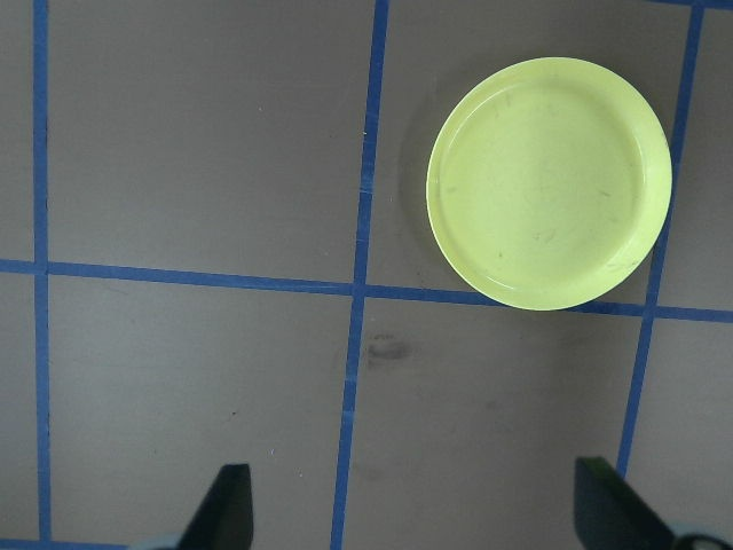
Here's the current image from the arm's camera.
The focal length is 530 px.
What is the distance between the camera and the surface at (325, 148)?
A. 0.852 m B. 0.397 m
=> B
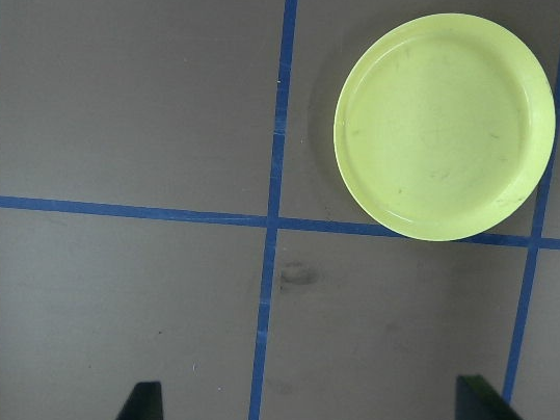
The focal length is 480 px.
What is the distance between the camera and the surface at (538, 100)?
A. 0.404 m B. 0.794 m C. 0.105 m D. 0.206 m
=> A
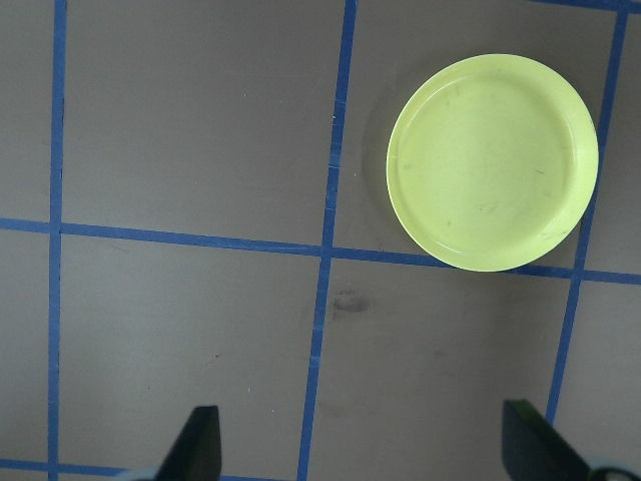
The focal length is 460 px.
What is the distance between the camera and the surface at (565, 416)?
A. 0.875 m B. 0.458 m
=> B
